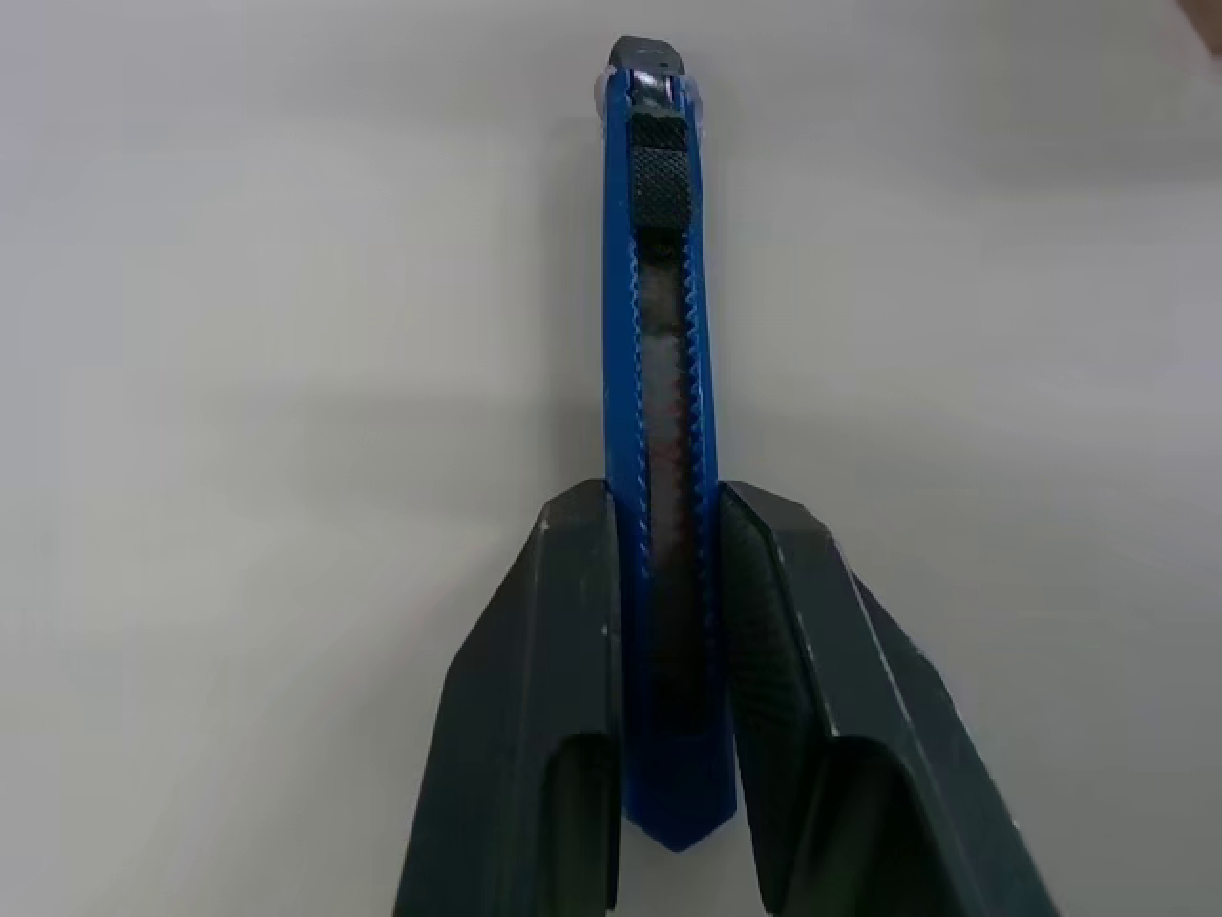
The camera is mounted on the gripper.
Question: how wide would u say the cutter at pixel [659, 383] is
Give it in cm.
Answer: 1.4 cm

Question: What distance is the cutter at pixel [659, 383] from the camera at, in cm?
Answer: 9.8 cm

